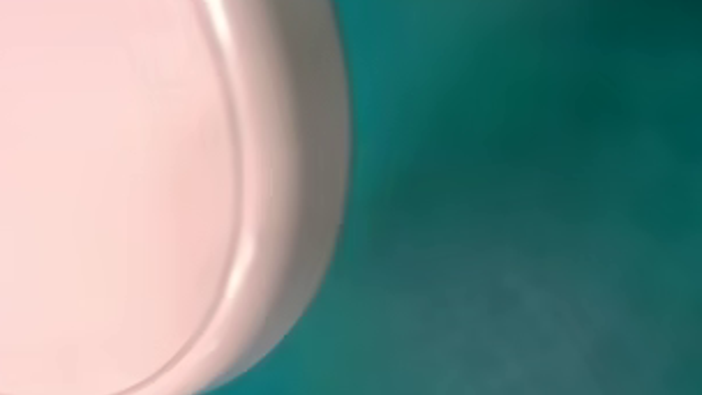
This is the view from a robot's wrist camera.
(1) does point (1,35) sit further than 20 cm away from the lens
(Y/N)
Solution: N
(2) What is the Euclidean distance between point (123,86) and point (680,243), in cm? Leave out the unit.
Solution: 11.0
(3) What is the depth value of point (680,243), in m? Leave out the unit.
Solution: 0.150
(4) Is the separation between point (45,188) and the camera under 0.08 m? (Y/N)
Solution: N
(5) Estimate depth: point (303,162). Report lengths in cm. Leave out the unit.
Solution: 14.8
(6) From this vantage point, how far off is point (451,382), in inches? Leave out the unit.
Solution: 6.9
